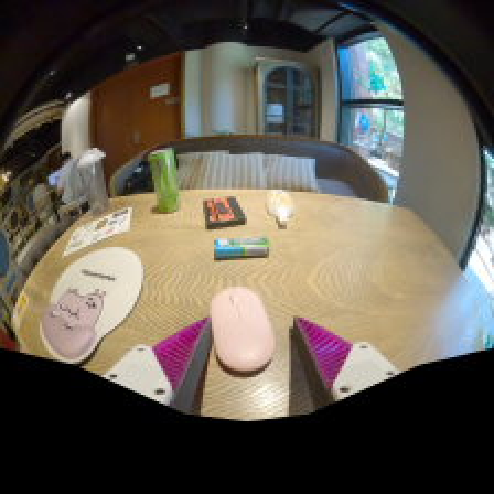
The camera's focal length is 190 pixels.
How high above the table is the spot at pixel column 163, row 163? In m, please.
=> about 0.124 m
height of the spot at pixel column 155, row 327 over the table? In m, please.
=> about 0.000 m
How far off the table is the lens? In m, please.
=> about 0.190 m
